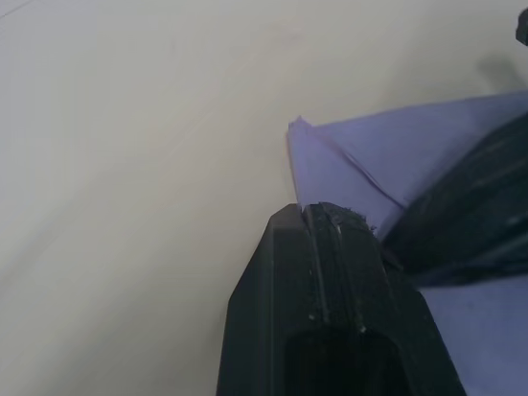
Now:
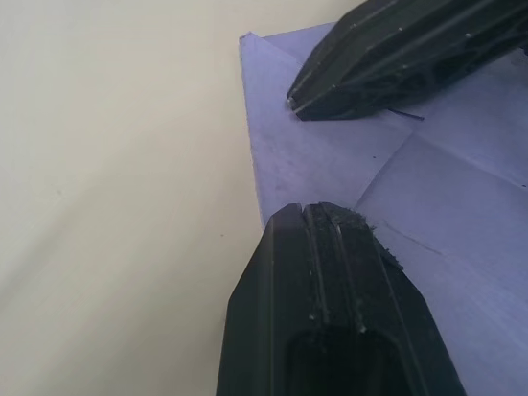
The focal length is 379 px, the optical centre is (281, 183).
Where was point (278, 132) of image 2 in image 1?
hidden
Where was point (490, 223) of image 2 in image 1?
out of view
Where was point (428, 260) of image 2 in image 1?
out of view
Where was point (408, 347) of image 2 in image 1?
on the gripper
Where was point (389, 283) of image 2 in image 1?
on the gripper
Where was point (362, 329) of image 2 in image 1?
on the gripper
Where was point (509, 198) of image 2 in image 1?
out of view
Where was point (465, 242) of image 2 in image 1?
out of view
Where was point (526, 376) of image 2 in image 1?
out of view
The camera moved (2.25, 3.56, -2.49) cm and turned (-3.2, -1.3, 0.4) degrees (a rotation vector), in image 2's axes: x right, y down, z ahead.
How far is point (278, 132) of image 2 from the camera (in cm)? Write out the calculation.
Same point in image 1: hidden, so can't triangulate
Depth ≈ 11.1 cm
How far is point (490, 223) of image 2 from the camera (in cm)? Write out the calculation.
Same point in image 1: out of view, so can't triangulate
Depth ≈ 9.2 cm
